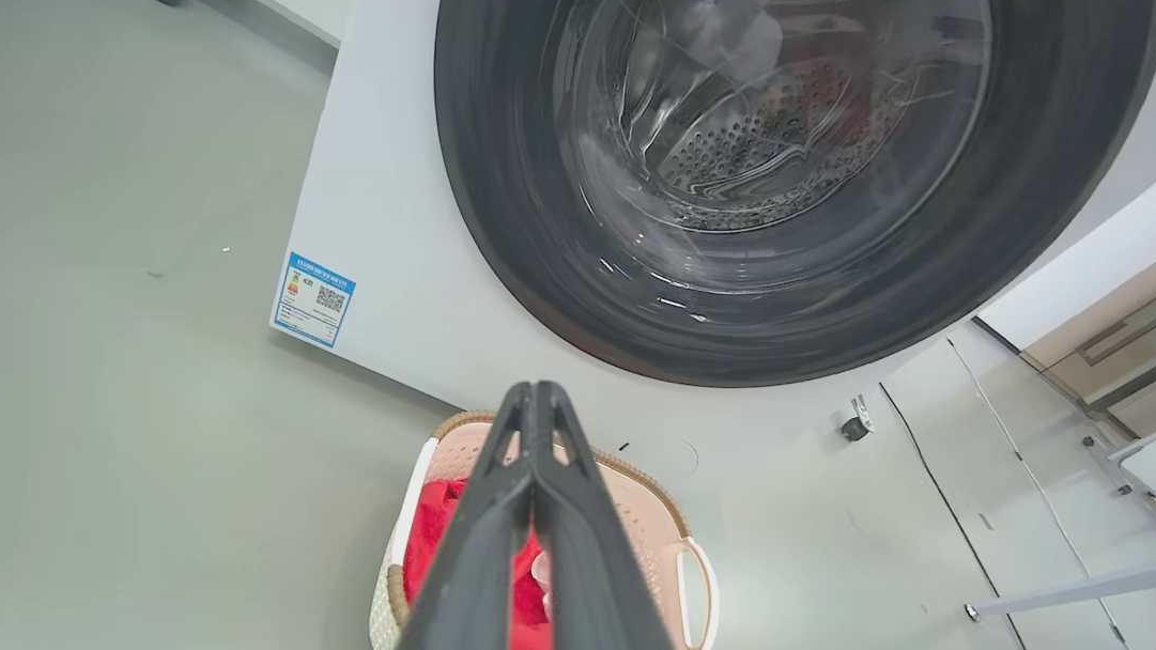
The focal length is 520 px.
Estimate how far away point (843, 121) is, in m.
0.400
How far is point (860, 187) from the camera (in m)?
0.423
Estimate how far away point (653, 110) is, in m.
0.416
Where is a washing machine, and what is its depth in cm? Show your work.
Pixel: (681, 183)
Opposite edges: (293, 230), (1088, 230)
Size in pixels = 1088 − 293 = 795 px
Physical size ≈ 66.9 cm
Distance = focal length × physical size ÷ size in pixels = 520 × 66.9 ÷ 795 = 43.8 cm
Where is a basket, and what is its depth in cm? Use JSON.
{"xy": [652, 522], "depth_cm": 54.8}
